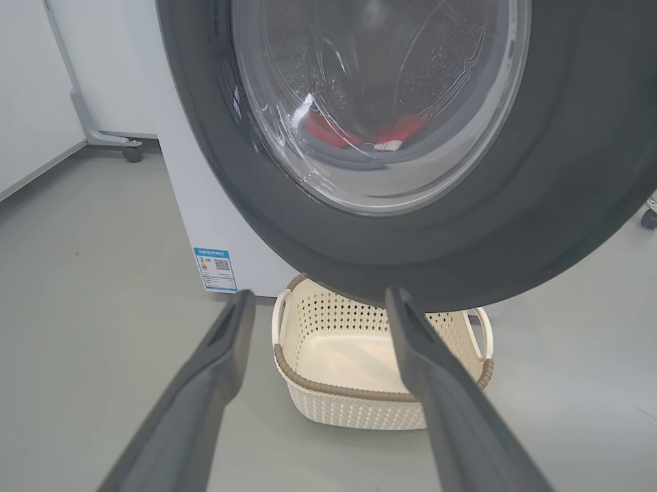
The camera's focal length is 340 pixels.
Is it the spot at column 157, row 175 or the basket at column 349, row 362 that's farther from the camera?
The spot at column 157, row 175.
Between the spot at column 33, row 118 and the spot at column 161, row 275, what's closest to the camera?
The spot at column 161, row 275.
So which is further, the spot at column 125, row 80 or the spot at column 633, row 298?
The spot at column 125, row 80.
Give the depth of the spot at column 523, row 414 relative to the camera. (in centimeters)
Around 53.1 centimeters.
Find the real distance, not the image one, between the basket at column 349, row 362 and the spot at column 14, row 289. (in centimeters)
Around 74.2 centimeters.
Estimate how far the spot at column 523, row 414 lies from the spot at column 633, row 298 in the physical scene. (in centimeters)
Around 46.9 centimeters.
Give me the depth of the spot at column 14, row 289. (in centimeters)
Around 69.0 centimeters.
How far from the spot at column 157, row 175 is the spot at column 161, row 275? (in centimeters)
Around 51.3 centimeters.
